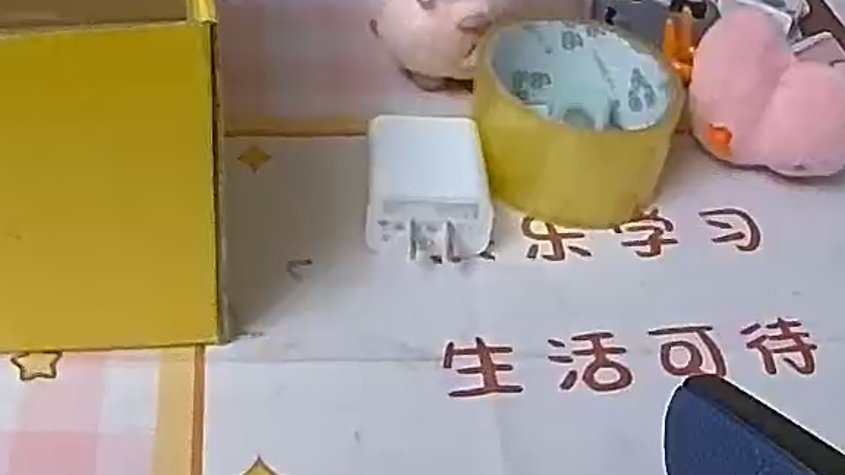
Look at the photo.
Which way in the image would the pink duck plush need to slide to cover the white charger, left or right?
left
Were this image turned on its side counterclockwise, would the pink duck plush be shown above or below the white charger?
above
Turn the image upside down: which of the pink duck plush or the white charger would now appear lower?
the pink duck plush
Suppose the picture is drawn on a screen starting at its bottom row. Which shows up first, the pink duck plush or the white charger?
the white charger
